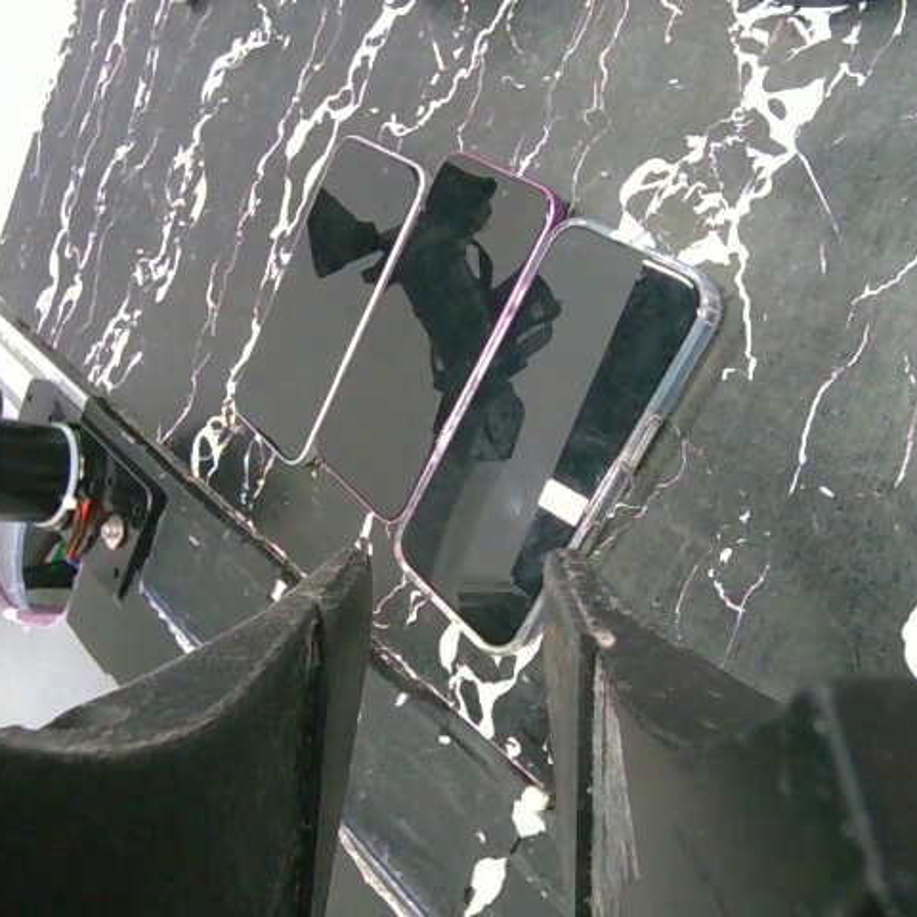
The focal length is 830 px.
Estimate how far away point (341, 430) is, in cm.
36.9
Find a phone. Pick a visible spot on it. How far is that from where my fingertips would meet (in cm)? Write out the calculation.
Where the fingertips would meet: at (452, 565), depth ≈ 14.9 cm
Phone: at (610, 333), depth ≈ 28.4 cm
Ahead = object depth − fingertip depth = 28.4 − 14.9 = 13.5 cm
Right of the fingertips ≈ 4.7 cm
Down from the fingertips ≈ -6.3 cm
Total distance = √(ahead² + right² + down²) = √(13.5² + 4.7² + (-6.3)²) = 15.6 cm
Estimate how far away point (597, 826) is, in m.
0.076
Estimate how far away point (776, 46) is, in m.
0.270
